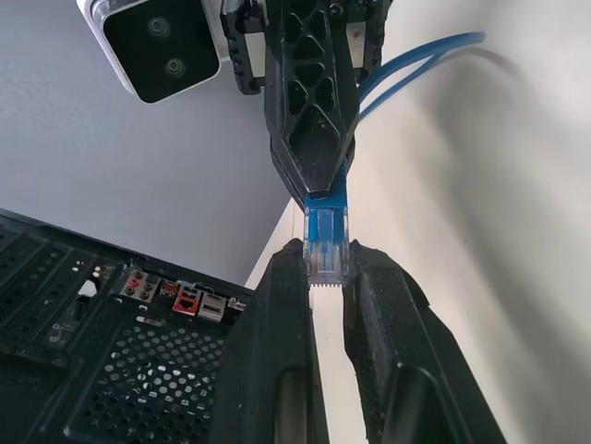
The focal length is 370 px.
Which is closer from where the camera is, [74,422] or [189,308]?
[74,422]

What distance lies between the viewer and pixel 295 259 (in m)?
0.086

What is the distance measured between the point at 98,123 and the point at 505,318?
80.5 cm

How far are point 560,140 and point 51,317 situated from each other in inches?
12.14

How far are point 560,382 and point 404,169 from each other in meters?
0.179

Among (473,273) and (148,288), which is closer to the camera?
(473,273)

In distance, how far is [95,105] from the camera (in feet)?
2.389

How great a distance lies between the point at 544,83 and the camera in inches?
7.00

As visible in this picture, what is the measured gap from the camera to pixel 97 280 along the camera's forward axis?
0.284 metres

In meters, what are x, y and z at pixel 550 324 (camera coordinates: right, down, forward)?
(0.095, 0.037, 0.134)

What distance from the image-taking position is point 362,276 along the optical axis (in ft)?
0.255

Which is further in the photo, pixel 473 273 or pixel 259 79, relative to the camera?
pixel 473 273

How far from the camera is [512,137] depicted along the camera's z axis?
18.5 centimetres

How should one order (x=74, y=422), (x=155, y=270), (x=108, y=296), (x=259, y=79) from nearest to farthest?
(x=259, y=79), (x=74, y=422), (x=108, y=296), (x=155, y=270)

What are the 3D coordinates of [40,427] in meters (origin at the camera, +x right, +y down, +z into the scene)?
(-0.132, 0.105, 0.186)

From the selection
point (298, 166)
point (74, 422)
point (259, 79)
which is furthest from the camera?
point (74, 422)

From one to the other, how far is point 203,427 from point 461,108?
258 millimetres

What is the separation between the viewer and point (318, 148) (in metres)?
0.099

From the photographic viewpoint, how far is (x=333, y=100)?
0.101 m

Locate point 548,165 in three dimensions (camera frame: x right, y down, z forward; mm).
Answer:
(111, -26, 159)

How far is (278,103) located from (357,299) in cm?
5.9

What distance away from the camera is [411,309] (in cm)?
6.9

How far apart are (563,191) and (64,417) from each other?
0.873 ft
